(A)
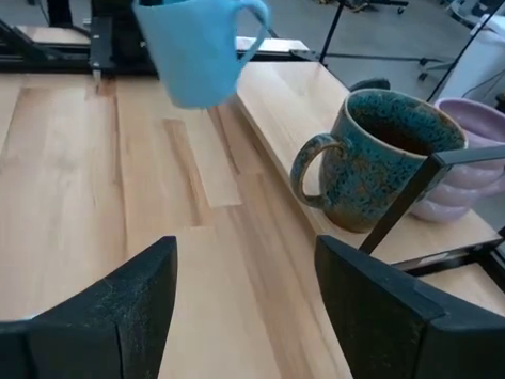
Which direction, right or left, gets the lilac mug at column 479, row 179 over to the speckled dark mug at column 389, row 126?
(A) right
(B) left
B
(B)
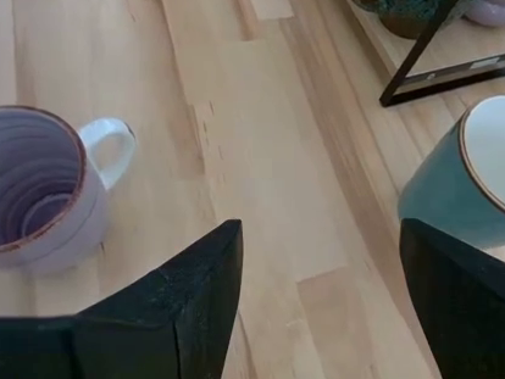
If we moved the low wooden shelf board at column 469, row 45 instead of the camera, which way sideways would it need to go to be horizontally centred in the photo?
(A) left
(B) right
A
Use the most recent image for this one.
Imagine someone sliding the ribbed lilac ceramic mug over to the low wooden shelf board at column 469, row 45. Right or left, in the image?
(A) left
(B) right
B
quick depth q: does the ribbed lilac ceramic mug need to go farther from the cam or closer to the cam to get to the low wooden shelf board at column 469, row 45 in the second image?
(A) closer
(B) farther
B
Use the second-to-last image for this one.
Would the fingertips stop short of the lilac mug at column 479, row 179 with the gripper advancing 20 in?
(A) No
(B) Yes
A
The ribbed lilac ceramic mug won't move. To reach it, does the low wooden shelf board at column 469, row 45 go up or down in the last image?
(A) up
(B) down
B
